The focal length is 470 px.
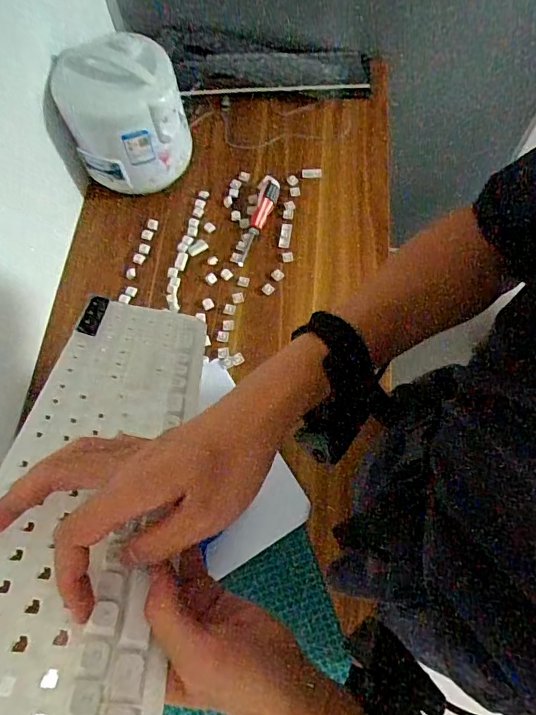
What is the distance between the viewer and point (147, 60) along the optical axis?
0.82m

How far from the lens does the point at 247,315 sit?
83.3 cm

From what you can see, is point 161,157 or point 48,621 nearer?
point 48,621

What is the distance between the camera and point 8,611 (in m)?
0.25

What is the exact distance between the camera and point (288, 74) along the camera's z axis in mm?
1172

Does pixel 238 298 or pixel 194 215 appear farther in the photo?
pixel 194 215

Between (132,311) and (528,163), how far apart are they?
1.276 ft

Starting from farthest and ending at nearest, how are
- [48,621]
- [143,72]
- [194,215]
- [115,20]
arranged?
[115,20], [194,215], [143,72], [48,621]

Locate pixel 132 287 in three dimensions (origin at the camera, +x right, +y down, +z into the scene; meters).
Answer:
(-0.248, -0.127, 0.856)

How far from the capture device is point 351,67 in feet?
3.56

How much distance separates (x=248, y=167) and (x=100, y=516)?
0.97 metres

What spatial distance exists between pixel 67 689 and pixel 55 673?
0.035ft

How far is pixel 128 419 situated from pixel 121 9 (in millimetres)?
1090

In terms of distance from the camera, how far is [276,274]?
2.812 feet

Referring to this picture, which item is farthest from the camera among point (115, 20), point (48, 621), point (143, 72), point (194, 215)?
point (115, 20)

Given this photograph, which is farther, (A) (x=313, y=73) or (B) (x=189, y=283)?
(A) (x=313, y=73)

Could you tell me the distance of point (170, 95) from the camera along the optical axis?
846 millimetres

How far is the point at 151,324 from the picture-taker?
50.0cm

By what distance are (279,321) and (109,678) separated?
2.122 ft

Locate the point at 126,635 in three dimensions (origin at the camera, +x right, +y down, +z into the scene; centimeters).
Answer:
(-7.6, 15.0, 25.3)

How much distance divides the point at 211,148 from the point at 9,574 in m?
1.02

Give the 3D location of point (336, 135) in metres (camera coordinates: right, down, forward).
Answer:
(0.153, -0.497, 1.049)

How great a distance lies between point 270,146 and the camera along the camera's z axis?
103.6 cm
